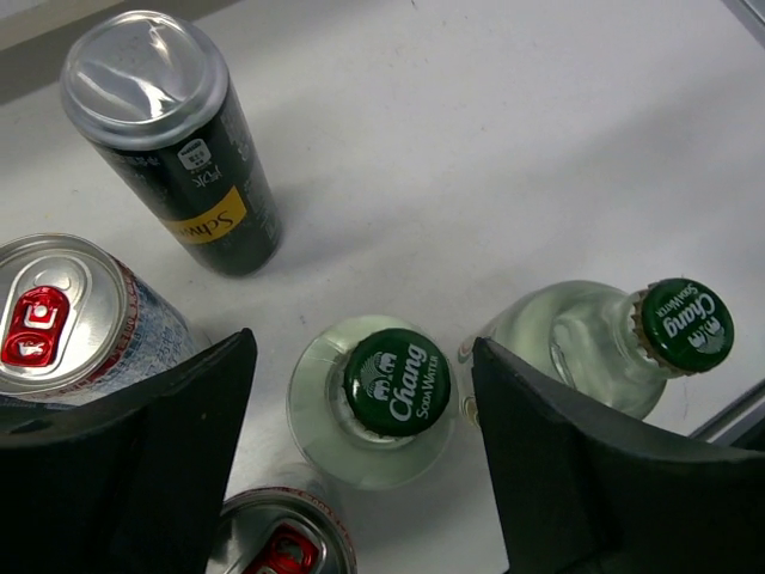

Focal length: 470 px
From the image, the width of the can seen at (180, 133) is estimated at 6 centimeters.
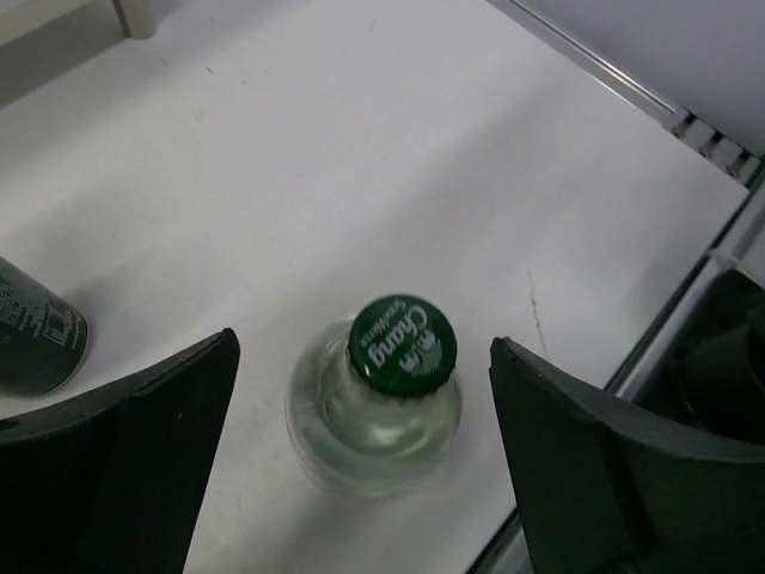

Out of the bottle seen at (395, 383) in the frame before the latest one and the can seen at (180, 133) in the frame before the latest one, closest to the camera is the bottle.
